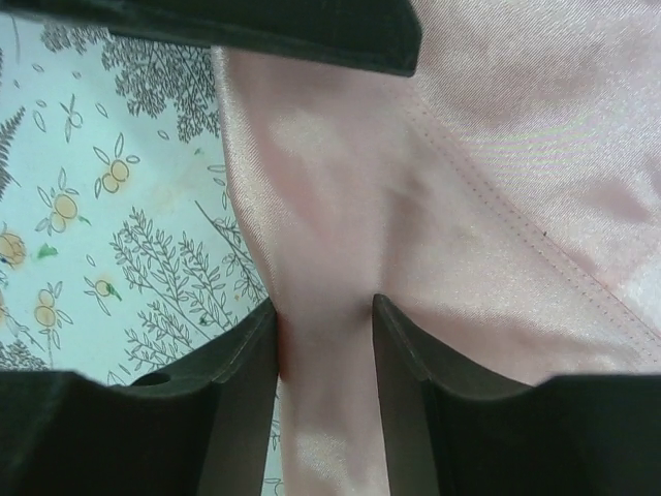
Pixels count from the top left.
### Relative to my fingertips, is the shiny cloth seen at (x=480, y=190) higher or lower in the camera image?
higher

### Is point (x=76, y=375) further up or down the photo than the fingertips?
down

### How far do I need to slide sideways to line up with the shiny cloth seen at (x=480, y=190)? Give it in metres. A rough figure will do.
0.05 right

